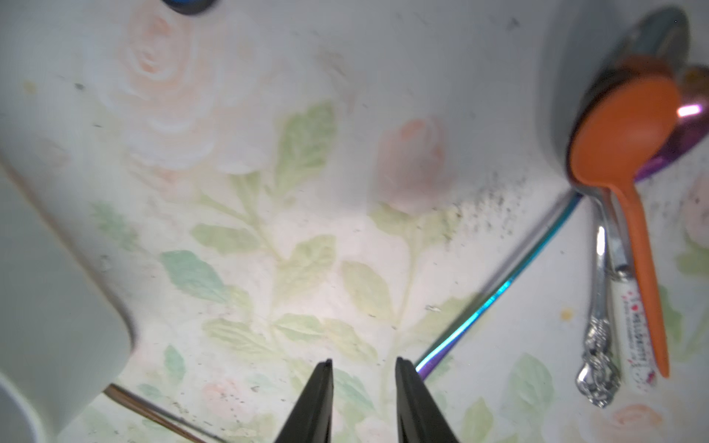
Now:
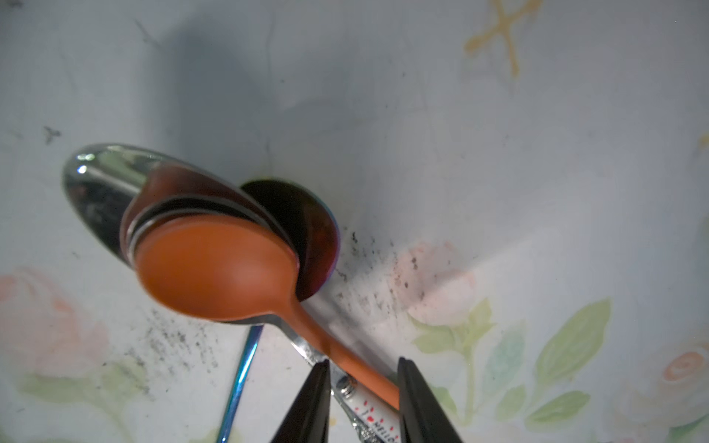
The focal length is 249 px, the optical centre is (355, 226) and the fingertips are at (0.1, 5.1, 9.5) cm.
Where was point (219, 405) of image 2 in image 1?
[490, 272]
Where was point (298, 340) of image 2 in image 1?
[604, 222]
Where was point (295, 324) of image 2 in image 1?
[624, 202]
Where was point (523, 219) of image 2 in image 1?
out of view
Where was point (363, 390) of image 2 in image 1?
[636, 281]
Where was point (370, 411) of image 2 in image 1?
[638, 300]
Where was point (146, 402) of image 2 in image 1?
[442, 251]
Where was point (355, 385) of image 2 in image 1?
[633, 273]
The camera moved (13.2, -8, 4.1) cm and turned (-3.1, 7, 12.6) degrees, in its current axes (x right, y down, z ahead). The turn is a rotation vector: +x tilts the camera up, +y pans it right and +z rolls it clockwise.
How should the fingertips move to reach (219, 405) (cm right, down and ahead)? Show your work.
In image 1: (490, 272)
Lens distortion: small
With the camera's turn undone = (490, 272) rotated by (3.1, -7, -12.6) degrees = (457, 231)
Disparity in x = 457 - 219 = 238 px
Pixels from centre = 457 - 355 = 102 px
Depth = (focal length * move right - pixels from centre * move ahead) / disparity = (249 * 13.2 - 102 * 4.1) / 238 = (3286.8 - 418.2) / 238 = 2868.6 / 238 = 12.1 cm
Right of the camera ~ -6.6 cm
Down from the camera ~ 8.2 cm
Offset = (right, down, depth) - fingertips = (-6.6, 8.2, 12.1) - (0.1, 5.1, 9.5) = (-6.7, 3.1, 2.6) cm
Between the fingers? no
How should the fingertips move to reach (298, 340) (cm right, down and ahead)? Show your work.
In image 1: (604, 222)
Lens distortion: small
With the camera's turn undone = (604, 222) rotated by (3.1, -7, -12.6) degrees = (544, 164)
Disparity in x = 544 - 298 = 246 px
Pixels from centre = 544 - 355 = 189 px
Depth = (focal length * move right - pixels from centre * move ahead) / disparity = (249 * 13.2 - 189 * 4.1) / 246 = (3286.8 - 774.9) / 246 = 2511.9 / 246 = 10.2 cm
Right of the camera ~ -2.3 cm
Down from the camera ~ 4.4 cm
Offset = (right, down, depth) - fingertips = (-2.3, 4.4, 10.2) - (0.1, 5.1, 9.5) = (-2.4, -0.7, 0.7) cm
Between the fingers? maybe
